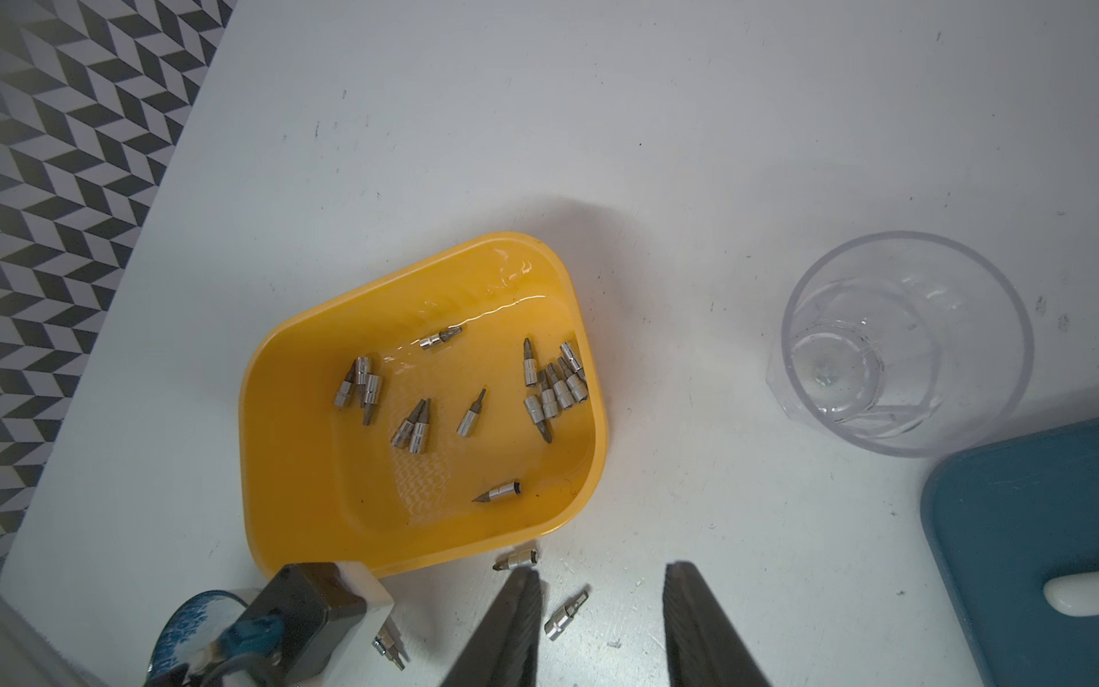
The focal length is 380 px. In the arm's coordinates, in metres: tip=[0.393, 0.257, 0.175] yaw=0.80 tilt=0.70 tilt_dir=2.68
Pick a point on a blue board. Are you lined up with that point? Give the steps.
Blue board: at (1009, 509)
Where the gripper would land, going straight down: (634, 489)
Offset right in the image ≈ 0.194 m
Offset up in the image ≈ -0.001 m
Image right, in the arm's axes = (cos(yaw), sin(yaw)) = (cos(0.80), sin(0.80)) = (0.697, 0.717)
Image up, in the arm's axes = (-sin(yaw), cos(yaw)) = (-0.717, 0.697)
Move = offset right × image right + offset up × image up = 0.194 × (0.697, 0.717) + (-0.001) × (-0.717, 0.697) = (0.136, 0.138) m
Target = tip + move = (0.393, 0.257) + (0.136, 0.138) = (0.529, 0.395) m
Length of the move = √(0.136² + 0.138²) = 0.194 m
Lined up (within 0.02 m)? 0.194 ≥ 0.02, so no
